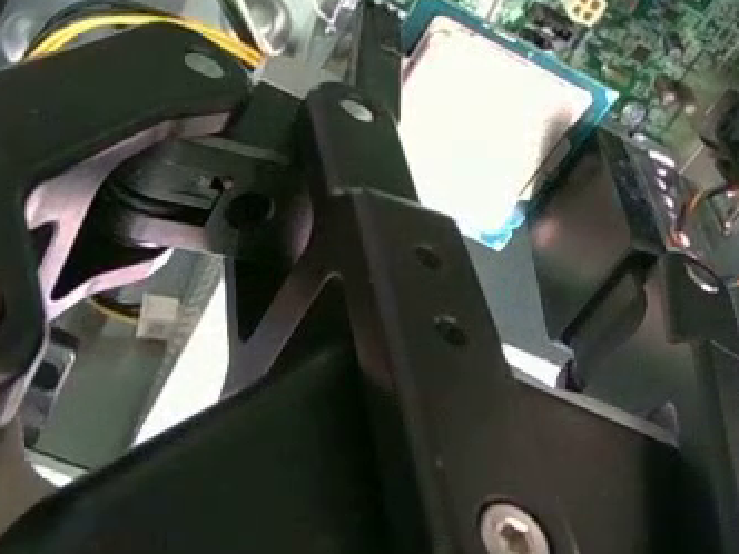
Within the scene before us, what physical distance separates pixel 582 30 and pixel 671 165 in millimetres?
61

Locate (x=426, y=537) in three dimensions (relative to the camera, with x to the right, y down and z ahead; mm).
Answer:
(4, 18, 66)

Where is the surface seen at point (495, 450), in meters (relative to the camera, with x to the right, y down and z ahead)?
(0.010, 0.014, 0.073)

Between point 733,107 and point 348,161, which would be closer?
point 348,161

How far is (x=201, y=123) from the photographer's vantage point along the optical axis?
10.3cm

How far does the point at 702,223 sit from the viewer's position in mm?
294

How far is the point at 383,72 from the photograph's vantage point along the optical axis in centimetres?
12.9

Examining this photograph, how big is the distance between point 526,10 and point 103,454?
19.1 centimetres

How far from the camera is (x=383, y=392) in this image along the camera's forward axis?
0.251 ft

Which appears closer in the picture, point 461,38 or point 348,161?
point 348,161

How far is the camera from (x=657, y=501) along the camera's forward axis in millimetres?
87

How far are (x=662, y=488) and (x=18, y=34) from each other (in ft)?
0.992

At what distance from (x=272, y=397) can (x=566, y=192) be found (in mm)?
88

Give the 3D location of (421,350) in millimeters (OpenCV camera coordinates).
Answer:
(5, 6, 79)

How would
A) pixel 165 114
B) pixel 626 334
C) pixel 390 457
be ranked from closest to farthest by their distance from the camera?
pixel 390 457 → pixel 165 114 → pixel 626 334

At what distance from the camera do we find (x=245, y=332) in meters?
0.112

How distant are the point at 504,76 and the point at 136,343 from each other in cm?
17.4

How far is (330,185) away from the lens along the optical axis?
0.097m

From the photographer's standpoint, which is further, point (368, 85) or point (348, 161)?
point (368, 85)

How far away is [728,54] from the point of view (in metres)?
0.297

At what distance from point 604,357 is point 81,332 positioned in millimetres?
189

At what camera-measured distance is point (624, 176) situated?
140 millimetres

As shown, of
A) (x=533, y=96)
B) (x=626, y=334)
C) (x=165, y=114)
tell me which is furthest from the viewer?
(x=533, y=96)
